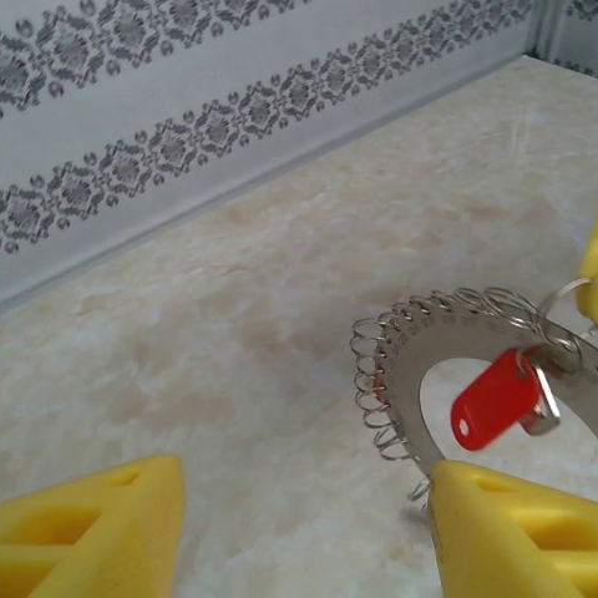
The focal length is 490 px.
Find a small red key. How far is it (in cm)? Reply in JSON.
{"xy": [503, 395], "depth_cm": 16.9}
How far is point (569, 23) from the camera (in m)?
0.77
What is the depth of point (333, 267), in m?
0.51
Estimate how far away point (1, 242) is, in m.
0.53
